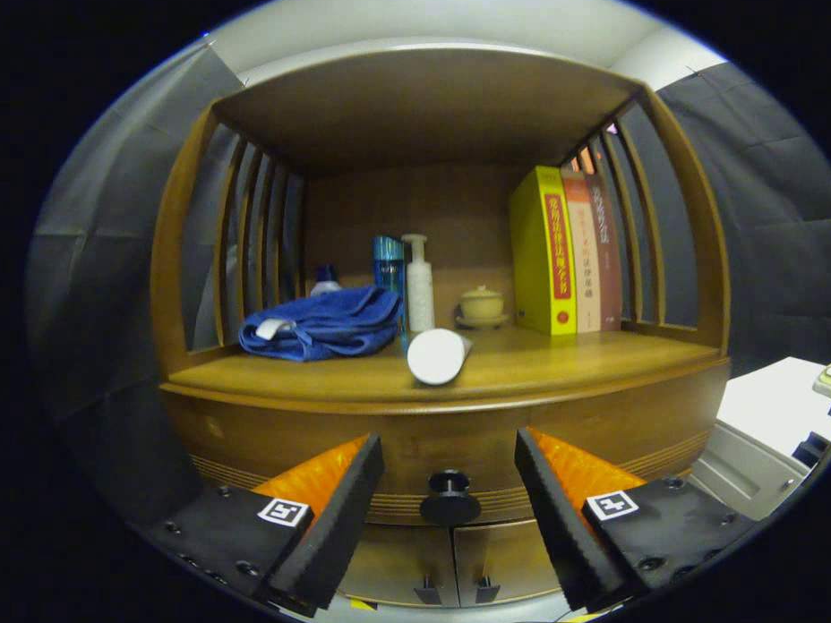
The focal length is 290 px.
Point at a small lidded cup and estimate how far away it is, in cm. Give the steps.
Pixel: (483, 304)
Endpoints: (458, 308), (504, 306)
Span in pixels = sqrt((504 - 458)^2 + (308 - 306)^2) = 46 px
Actual span: about 7.7 cm
Depth = focal length * actual span / span in pixels = 290 * 7.7 / 46 = 48.5 cm
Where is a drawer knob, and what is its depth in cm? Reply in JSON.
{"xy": [449, 497], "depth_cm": 13.8}
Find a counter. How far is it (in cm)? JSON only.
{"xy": [583, 362], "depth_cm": 23.0}
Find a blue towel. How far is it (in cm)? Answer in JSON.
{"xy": [323, 325], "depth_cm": 28.8}
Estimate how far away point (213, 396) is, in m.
0.180
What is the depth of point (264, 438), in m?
0.180
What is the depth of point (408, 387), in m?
0.203
